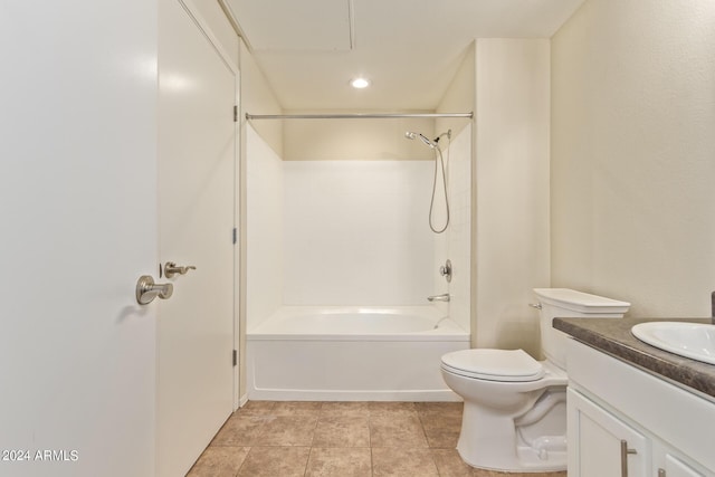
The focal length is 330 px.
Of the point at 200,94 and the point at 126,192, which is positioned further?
the point at 200,94

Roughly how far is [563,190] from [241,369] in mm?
2282

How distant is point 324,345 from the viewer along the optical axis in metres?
2.23

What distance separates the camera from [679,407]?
68cm

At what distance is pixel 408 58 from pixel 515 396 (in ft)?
7.23

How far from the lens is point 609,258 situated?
5.23ft

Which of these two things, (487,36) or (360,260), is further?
(360,260)

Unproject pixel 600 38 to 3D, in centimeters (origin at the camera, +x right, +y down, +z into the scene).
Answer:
(120, -99, 164)

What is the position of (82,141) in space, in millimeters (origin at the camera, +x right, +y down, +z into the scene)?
(-547, -193, 656)

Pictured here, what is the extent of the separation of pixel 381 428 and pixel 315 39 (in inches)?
94.7

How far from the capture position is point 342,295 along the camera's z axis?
128 inches

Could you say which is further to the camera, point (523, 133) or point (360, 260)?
point (360, 260)

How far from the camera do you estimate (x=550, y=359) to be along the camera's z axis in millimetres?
1751

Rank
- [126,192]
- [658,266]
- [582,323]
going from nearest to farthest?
[126,192]
[582,323]
[658,266]

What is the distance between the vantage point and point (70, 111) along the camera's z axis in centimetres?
63

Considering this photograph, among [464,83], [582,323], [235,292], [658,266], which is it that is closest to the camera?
[582,323]

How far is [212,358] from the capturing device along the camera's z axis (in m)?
1.72

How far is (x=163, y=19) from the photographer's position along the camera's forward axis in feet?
4.09

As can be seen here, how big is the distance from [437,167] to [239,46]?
1922 mm

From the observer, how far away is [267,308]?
2693 millimetres

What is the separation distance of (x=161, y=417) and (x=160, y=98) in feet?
3.93

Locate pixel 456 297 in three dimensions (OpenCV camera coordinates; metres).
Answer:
(0.77, 0.46, 2.58)

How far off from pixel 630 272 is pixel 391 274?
78.9 inches
